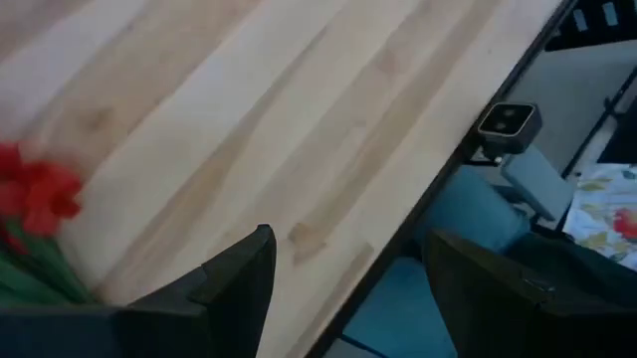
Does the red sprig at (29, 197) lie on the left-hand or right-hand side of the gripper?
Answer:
I'm going with left.
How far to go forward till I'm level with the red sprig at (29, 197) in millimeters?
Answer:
Approx. 64 millimeters.
